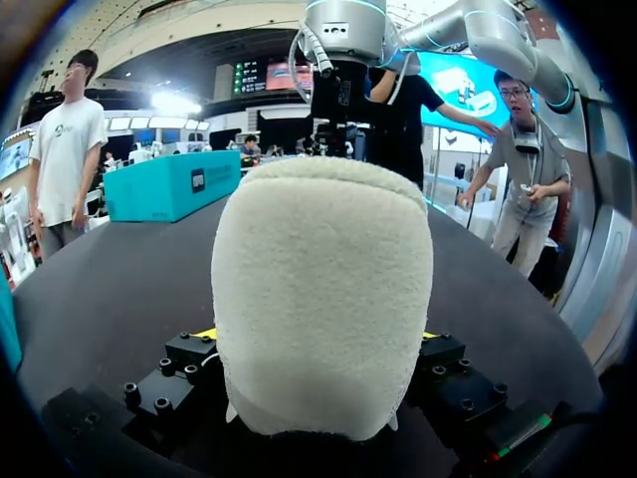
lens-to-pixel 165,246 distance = 268 mm
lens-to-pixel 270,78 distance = 3535 mm
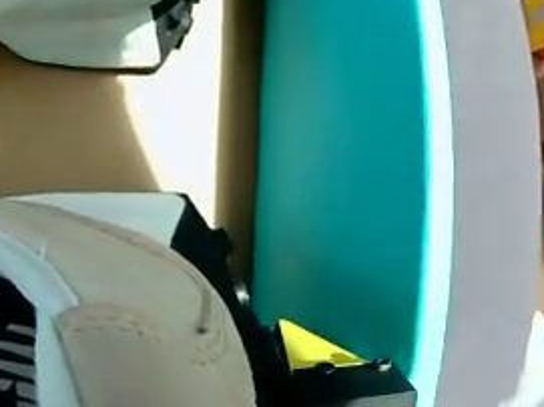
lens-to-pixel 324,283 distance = 139 mm
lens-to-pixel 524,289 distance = 291 mm
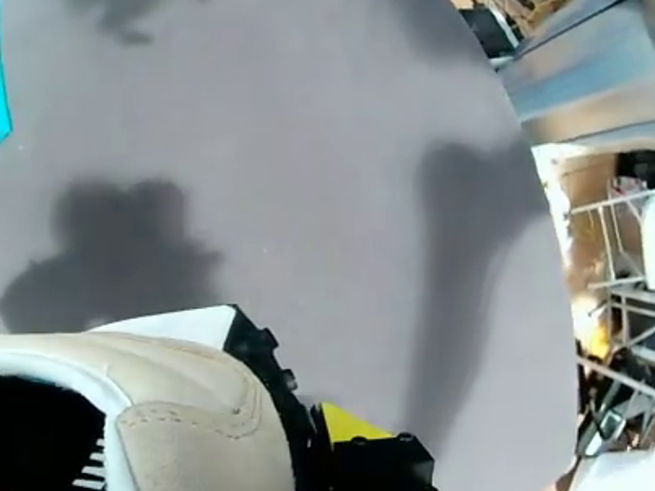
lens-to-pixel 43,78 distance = 296 mm
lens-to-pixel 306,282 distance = 373 mm
